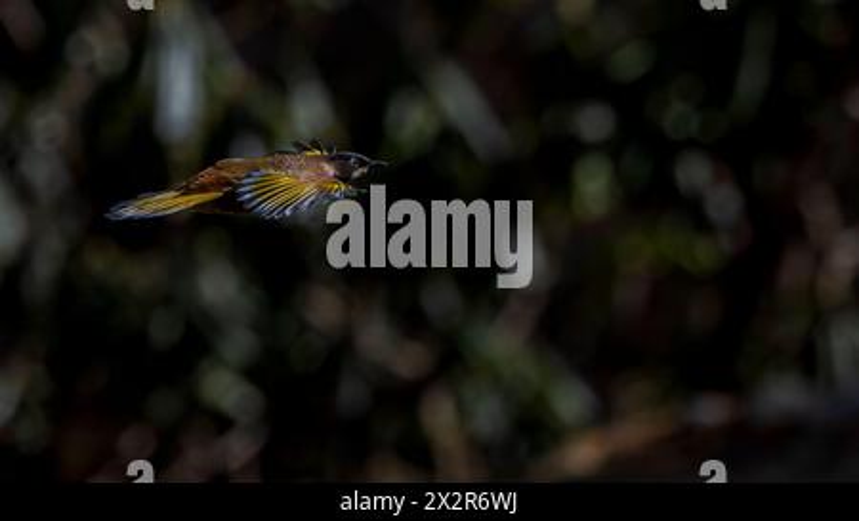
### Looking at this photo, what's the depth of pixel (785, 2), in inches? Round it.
approx. 99 in

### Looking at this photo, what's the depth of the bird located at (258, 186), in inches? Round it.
approx. 82 in

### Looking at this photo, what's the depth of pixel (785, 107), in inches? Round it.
approx. 98 in

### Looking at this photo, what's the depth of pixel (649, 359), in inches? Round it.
approx. 96 in

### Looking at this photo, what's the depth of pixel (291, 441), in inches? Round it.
approx. 95 in

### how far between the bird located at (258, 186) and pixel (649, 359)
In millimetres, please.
approx. 542 mm

